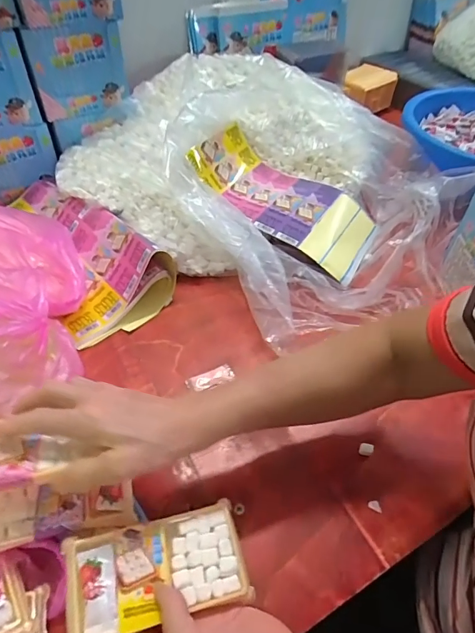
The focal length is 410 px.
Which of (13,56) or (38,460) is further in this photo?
(13,56)

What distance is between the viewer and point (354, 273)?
608 mm

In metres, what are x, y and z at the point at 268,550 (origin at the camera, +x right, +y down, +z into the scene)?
(0.028, 0.211, 0.380)

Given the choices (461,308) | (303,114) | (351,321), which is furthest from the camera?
(303,114)

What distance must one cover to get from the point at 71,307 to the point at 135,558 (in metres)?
0.299

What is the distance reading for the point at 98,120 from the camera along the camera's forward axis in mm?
732

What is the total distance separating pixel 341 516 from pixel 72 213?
1.835 ft

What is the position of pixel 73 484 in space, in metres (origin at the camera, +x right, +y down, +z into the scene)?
(-0.120, 0.123, 0.307)

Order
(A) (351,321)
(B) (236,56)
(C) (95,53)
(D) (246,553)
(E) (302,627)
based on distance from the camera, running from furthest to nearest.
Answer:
(B) (236,56)
(C) (95,53)
(A) (351,321)
(D) (246,553)
(E) (302,627)

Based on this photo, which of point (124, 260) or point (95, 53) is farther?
point (95, 53)

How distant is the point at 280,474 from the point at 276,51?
0.831 metres

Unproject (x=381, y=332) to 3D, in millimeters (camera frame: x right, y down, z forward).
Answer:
(125, 14, 358)

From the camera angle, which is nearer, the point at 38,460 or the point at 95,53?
the point at 38,460

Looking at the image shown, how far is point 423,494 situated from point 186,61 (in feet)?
2.631

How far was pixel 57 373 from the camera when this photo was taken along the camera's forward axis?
1.456ft

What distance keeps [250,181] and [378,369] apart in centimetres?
44.7

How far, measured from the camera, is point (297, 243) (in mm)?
600

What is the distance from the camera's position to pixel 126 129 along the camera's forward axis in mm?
684

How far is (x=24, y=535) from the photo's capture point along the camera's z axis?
34.8 cm

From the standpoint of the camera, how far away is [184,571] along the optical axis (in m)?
0.333

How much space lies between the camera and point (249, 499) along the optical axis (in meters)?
0.411

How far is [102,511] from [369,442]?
276 mm

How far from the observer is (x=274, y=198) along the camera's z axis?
668mm
